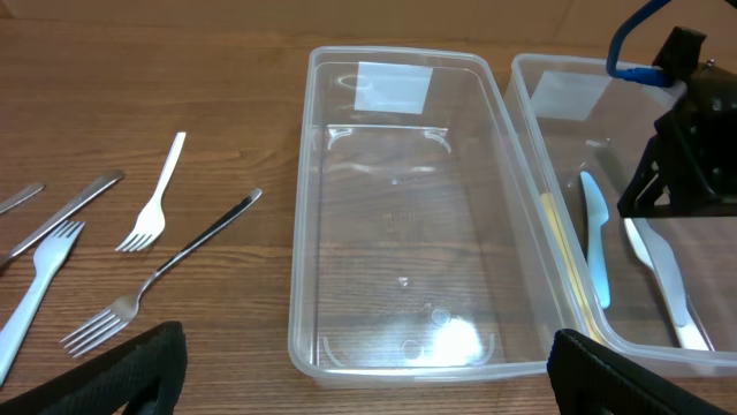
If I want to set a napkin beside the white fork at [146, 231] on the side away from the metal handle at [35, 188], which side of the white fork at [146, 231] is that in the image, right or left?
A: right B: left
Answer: A
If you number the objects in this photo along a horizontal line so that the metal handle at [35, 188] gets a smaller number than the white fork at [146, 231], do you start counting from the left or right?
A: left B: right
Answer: A
